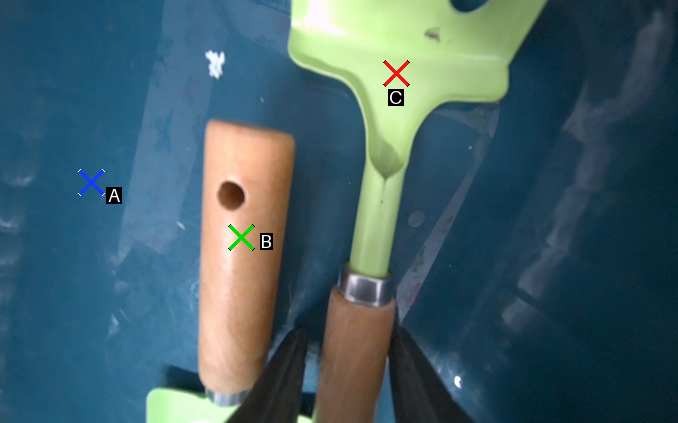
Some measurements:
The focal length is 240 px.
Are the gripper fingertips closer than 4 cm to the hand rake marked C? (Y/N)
N.
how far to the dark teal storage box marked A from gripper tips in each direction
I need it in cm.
9 cm left, 6 cm up and 2 cm forward in the gripper frame.
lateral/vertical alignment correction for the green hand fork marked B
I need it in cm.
Roughly 3 cm left and 5 cm up.
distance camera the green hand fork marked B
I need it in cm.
Looks like 6 cm.
